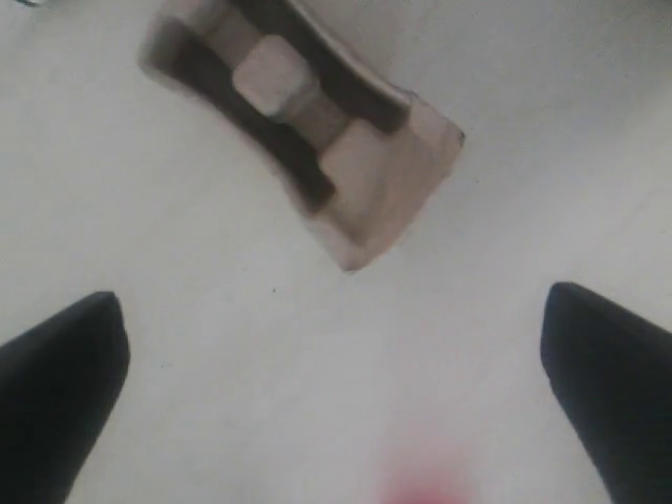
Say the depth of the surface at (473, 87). about 239mm
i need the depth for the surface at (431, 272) about 250mm
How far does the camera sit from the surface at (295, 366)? about 257mm
